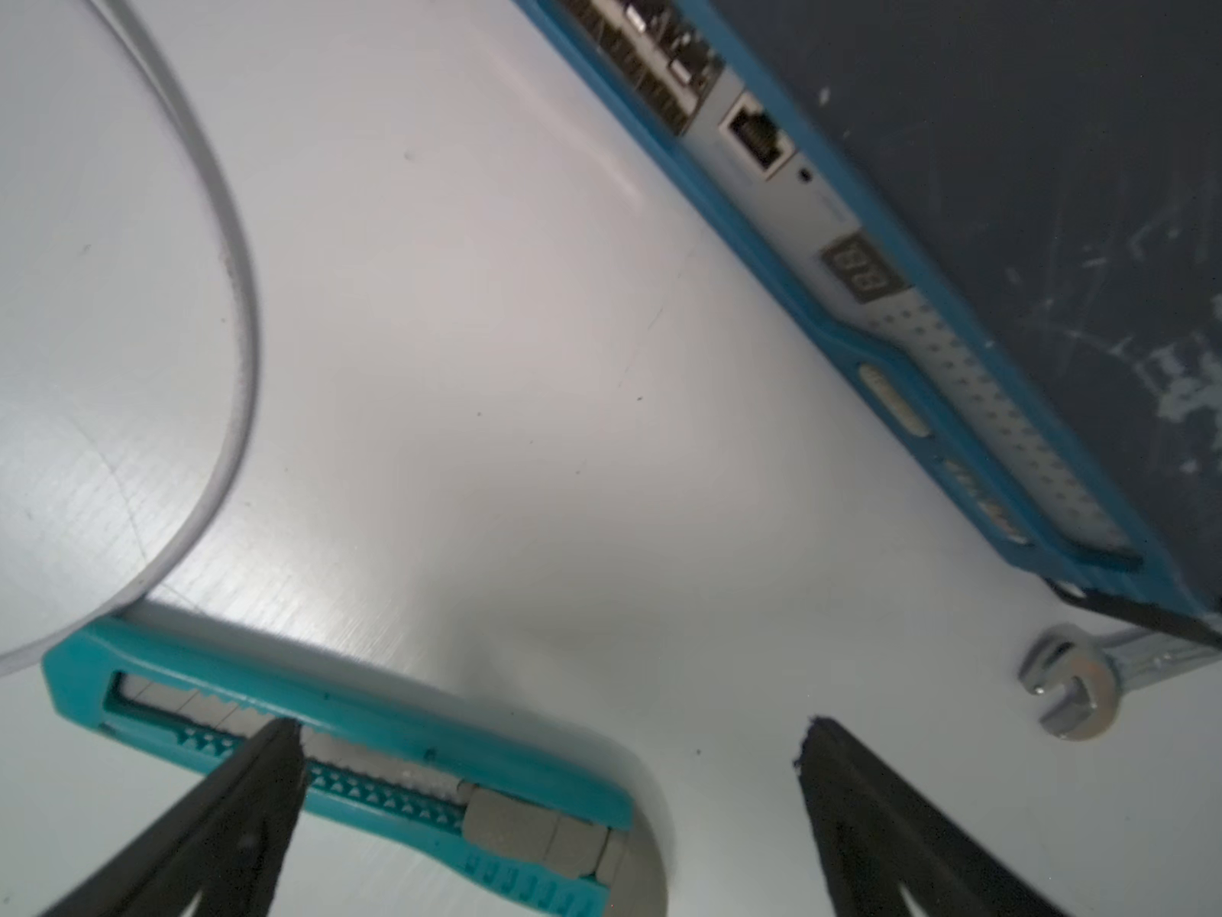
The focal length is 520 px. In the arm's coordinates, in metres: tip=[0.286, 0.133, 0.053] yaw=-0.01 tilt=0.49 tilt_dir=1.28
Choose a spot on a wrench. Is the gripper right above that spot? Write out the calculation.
Wrench: pixel (1099, 666)
Going straight down, the gripper lands at: (530, 655)
Offset right in the image ≈ 0.164 m
Offset up in the image ≈ -0.006 m
Image right, in the arm's axes = (cos(yaw), sin(yaw)) = (cos(-0.01), sin(-0.01)) = (1.000, -0.010)
Image up, in the arm's axes = (-sin(yaw), cos(yaw)) = (0.010, 1.000)
Move = offset right × image right + offset up × image up = 0.164 × (1.000, -0.010) + (-0.006) × (0.010, 1.000) = (0.164, -0.008) m
New position = tip + move = (0.286, 0.133) + (0.164, -0.008) = (0.450, 0.125) m
Length of the move = √(0.164² + (-0.008)²) = 0.164 m
Lined up (within 0.02 m)? 0.164 ≥ 0.02, so no
